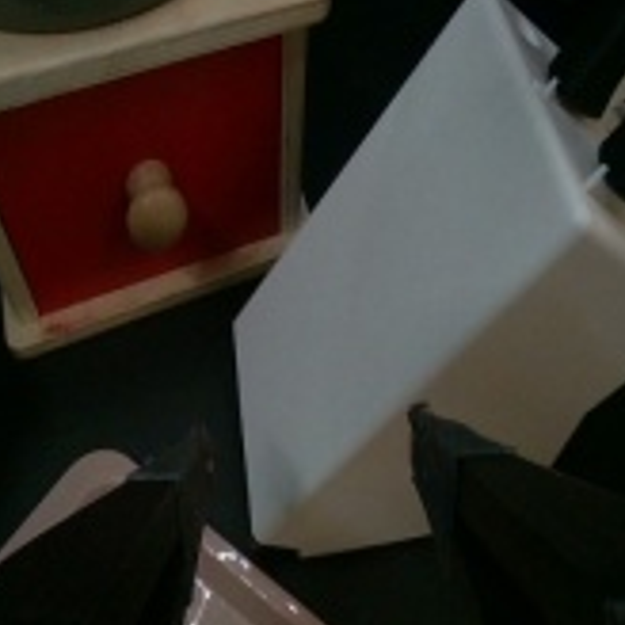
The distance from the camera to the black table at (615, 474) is 0.25 metres.
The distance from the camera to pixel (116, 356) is 0.27 metres.
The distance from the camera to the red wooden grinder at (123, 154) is 0.23 metres.
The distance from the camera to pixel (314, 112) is 0.34 metres.
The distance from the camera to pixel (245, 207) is 0.27 metres.
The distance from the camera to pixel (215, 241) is 0.27 metres.
